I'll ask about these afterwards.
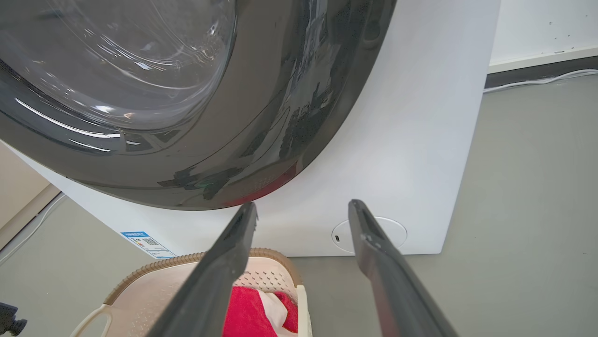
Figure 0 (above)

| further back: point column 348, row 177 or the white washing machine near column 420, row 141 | Point column 348, row 177. |
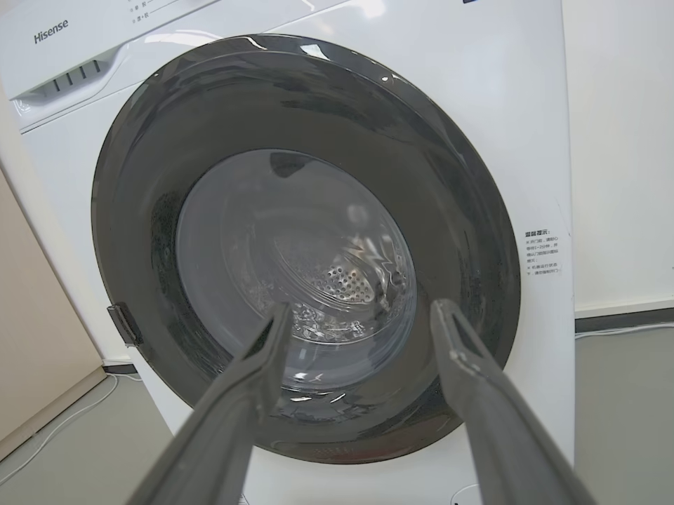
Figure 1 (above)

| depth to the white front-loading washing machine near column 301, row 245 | 0.386 metres. |
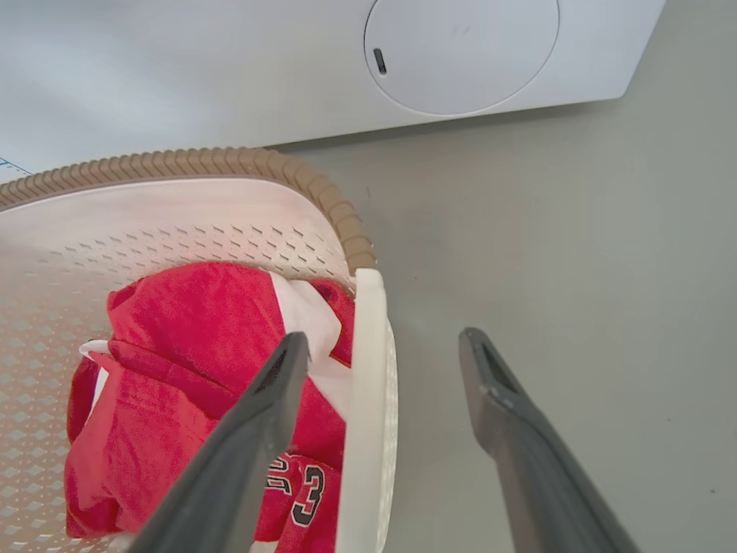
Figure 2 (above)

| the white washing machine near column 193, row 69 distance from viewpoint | 0.217 metres. |
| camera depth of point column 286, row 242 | 0.184 metres. |
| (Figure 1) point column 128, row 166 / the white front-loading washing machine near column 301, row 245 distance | 0.178 metres. |
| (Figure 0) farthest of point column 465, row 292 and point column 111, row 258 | Point column 111, row 258. |
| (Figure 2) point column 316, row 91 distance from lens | 0.230 metres. |
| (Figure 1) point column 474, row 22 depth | 0.243 metres. |
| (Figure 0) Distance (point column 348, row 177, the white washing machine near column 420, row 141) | 0.080 metres. |
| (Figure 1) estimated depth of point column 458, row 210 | 0.271 metres. |
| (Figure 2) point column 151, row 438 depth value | 0.192 metres. |
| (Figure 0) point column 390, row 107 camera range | 0.189 metres. |
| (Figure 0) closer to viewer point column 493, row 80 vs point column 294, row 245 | Point column 294, row 245. |
